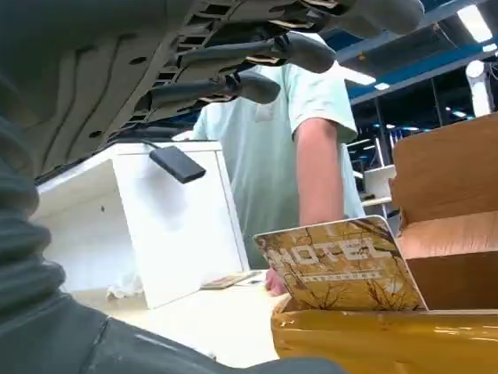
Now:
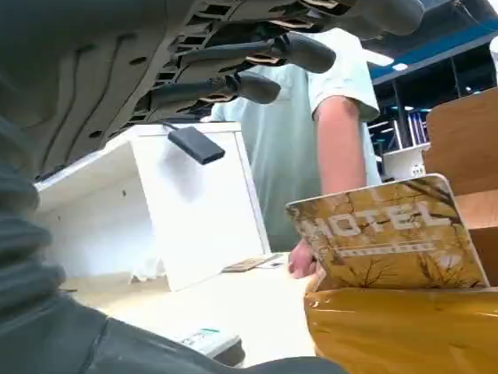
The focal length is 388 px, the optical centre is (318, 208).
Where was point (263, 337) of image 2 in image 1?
[238, 354]
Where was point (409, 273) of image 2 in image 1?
[361, 297]
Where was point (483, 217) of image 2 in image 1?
[442, 242]
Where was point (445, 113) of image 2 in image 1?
[409, 145]
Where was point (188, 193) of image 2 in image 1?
[167, 210]
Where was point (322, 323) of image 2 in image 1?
[287, 341]
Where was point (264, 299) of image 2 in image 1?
[240, 317]
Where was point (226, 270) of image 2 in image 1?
[204, 287]
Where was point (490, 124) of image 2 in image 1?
[448, 157]
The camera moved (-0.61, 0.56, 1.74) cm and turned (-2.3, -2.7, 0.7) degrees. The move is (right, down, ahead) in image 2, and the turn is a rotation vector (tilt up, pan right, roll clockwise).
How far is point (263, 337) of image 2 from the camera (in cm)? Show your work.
In image 1: (238, 354)
Lens distortion: small
Corrected for the turn = (238, 354) rotated by (2.3, 2.7, -0.7) degrees = (260, 336)
Parallax in x = 260 - 263 = -3 px, too small to triangulate
Depth ≈ 30.0 cm
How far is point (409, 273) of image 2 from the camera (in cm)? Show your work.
In image 1: (361, 297)
Lens distortion: small
Corrected for the turn = (361, 297) rotated by (2.3, 2.7, -0.7) degrees = (380, 281)
Parallax in x = 380 - 409 = -29 px
Pixels from centre = 380 - 318 = 62 px
Depth = (focal length · move right - pixels from centre · move ahead) / parallax = (388 · (-0.61) - 62 · 1.74) / (-29) = (-236.68 - 107.88) / (-29) = -344.56 / (-29) = 11.9 cm
